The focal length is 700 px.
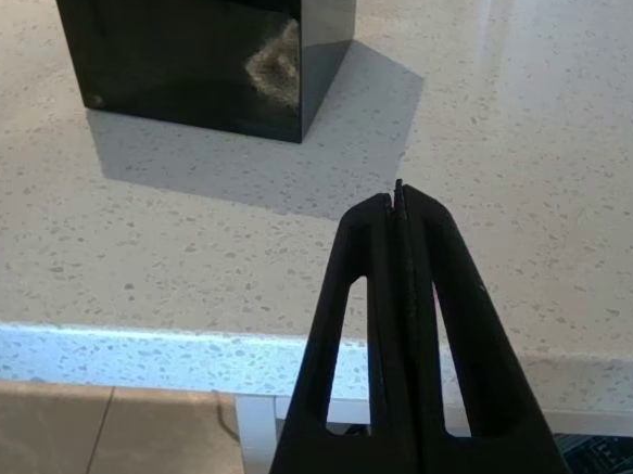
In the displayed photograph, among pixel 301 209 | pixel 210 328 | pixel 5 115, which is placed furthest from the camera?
pixel 5 115

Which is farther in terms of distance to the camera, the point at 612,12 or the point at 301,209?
the point at 612,12

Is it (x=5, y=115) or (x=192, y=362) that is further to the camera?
(x=5, y=115)

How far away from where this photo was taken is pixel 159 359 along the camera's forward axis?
10.82 inches

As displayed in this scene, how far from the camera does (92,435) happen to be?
3.843ft

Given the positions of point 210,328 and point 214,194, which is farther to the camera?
point 214,194

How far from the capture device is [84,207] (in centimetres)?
32.4

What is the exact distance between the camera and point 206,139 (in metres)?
0.360

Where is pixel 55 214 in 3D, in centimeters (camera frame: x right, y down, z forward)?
(-11.9, -1.0, 32.1)

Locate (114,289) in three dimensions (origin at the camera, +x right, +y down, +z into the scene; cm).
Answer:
(-8.3, 2.2, 28.7)

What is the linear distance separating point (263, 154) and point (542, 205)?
138 millimetres

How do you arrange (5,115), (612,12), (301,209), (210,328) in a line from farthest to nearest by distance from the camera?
(612,12), (5,115), (301,209), (210,328)

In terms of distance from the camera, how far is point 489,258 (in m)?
0.295

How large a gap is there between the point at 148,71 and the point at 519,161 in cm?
19.1

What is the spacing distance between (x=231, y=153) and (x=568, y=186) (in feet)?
0.545

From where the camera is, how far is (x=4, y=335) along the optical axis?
10.79 inches

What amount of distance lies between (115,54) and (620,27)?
0.325m

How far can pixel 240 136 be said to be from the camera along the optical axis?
361mm

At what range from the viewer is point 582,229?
0.306 m

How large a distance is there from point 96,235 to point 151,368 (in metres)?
0.070

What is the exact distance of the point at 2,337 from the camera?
0.275 metres

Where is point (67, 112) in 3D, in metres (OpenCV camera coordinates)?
(-0.135, -0.068, 0.381)

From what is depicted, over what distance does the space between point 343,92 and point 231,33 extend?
92 millimetres
